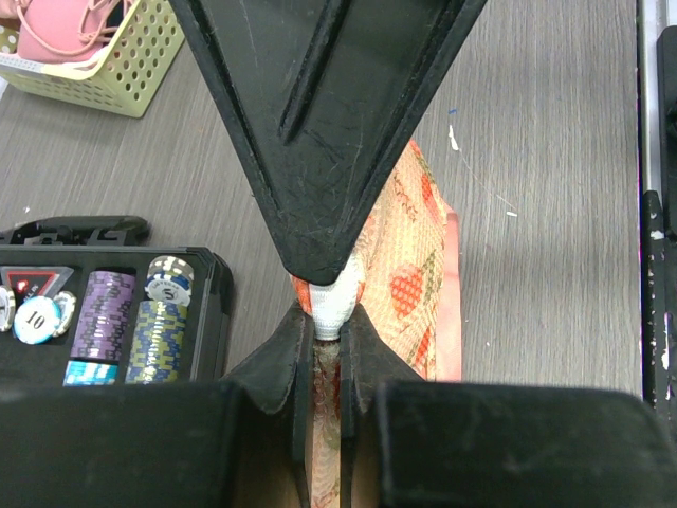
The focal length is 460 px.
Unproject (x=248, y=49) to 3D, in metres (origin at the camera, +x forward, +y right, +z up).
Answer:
(0.090, -0.018, 0.040)

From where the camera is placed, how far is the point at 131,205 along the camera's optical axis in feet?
1.529

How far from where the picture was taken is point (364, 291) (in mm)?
150

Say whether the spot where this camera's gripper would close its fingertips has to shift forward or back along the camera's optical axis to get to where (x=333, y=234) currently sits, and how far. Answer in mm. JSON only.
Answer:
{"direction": "back", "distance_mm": 45}

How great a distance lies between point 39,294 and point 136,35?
26.9cm

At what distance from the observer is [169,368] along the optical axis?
0.336 meters

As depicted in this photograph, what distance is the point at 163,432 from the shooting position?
0.033m

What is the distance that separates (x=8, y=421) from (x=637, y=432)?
0.045 metres

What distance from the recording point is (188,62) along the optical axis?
0.515 meters

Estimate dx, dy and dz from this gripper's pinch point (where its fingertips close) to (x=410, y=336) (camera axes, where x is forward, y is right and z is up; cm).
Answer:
(2.4, 3.2, -1.2)

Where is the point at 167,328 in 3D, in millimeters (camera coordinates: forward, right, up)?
(341, -129, -56)

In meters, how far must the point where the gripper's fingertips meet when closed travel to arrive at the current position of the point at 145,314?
0.242

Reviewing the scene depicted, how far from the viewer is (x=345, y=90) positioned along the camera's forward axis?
0.093 m

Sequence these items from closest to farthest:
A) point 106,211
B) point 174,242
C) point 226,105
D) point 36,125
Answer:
point 226,105
point 174,242
point 106,211
point 36,125

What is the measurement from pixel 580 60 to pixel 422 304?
0.365 metres

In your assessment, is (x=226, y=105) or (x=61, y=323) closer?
(x=226, y=105)

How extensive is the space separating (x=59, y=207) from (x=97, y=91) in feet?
0.427

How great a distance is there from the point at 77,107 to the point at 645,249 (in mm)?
595

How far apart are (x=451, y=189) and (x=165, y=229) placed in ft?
0.903

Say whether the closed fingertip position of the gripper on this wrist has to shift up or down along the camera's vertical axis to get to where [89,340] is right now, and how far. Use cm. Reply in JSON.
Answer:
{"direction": "down", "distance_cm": 4.7}

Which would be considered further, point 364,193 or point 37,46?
point 37,46

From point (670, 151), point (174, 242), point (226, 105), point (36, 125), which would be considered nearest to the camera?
point (226, 105)

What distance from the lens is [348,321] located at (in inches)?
4.75

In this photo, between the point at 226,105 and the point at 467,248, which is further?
the point at 467,248

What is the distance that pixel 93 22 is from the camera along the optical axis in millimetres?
446

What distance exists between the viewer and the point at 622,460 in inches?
1.22

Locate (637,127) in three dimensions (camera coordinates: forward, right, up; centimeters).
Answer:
(39.4, 25.8, 10.9)
